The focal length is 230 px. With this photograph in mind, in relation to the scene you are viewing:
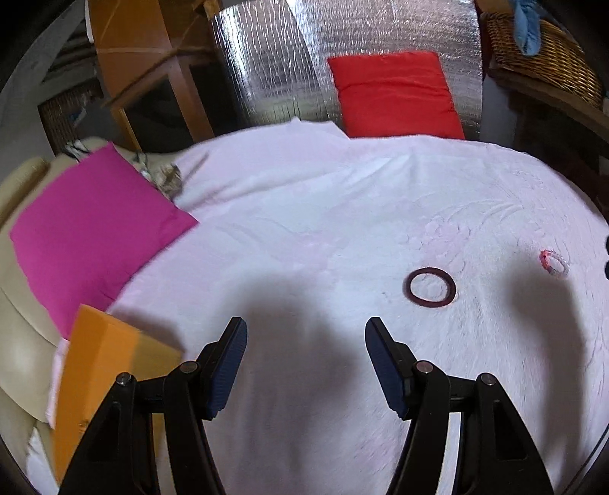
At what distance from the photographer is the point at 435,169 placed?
372 millimetres

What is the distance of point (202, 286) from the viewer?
0.295 metres

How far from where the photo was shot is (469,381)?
66 mm

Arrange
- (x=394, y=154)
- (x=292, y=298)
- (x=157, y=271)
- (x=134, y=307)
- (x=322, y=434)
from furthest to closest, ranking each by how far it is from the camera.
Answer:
(x=394, y=154), (x=157, y=271), (x=134, y=307), (x=292, y=298), (x=322, y=434)

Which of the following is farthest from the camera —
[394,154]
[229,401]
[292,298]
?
[394,154]

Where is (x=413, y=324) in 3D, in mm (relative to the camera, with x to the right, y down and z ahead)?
(102, 59, 197)

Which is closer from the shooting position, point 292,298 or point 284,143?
point 292,298

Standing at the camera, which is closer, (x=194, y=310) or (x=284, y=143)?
(x=194, y=310)

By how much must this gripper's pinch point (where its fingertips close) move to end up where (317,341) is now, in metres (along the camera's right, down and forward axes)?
(0.013, 0.040, 0.081)

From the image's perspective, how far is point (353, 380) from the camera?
0.586 feet

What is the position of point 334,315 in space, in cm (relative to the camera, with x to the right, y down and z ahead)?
(3.0, 5.3, 22.6)

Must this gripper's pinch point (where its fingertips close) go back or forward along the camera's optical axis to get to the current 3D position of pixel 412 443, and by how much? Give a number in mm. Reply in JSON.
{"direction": "back", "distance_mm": 88}

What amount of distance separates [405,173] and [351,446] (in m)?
0.416

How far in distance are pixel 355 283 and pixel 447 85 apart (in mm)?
822

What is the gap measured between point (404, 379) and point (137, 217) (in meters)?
0.478

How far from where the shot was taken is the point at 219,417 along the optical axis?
6.72 inches

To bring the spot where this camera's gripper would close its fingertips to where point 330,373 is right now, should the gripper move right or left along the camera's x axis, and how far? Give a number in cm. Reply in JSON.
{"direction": "right", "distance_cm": 2.3}

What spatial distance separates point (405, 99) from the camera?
54.5 centimetres

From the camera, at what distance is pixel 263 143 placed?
491 mm

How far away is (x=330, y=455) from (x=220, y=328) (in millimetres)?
172

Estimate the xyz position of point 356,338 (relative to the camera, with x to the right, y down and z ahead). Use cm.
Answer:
(4.8, 7.1, 20.5)

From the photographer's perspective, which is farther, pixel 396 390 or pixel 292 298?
pixel 292 298

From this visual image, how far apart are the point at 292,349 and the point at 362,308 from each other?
79 millimetres

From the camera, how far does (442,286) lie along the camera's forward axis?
8.32 inches

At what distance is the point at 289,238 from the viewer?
1.054 feet

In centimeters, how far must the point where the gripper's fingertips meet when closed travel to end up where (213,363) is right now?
6.2

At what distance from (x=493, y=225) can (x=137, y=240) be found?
585 mm
